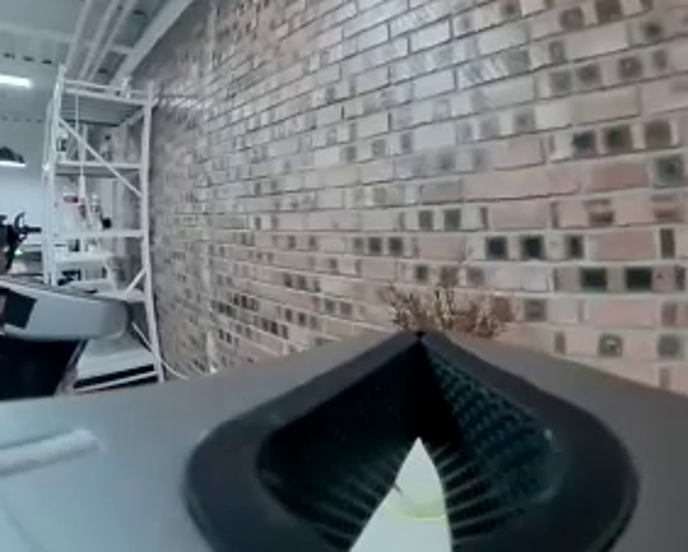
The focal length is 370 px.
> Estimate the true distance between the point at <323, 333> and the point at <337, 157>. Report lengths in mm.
~513 mm
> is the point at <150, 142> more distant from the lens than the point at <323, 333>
Yes
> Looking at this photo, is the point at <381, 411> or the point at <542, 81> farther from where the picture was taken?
The point at <542, 81>
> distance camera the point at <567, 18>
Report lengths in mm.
~469 mm
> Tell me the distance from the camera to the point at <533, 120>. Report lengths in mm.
~573 mm
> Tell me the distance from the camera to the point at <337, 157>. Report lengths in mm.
~975 mm
